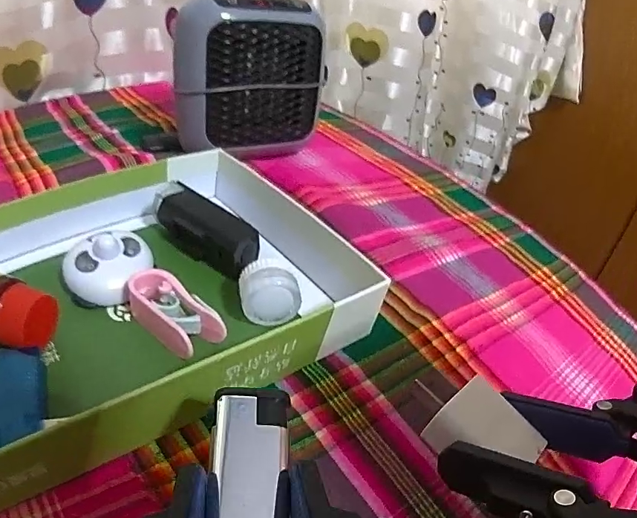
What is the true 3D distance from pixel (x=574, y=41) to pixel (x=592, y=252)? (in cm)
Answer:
45.8cm
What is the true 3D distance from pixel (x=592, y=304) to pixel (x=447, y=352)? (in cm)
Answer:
17.1cm
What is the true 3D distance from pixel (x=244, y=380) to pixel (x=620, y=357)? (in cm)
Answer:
26.4cm
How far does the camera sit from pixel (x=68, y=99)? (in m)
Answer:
0.443m
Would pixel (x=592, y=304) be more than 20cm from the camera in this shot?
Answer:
Yes
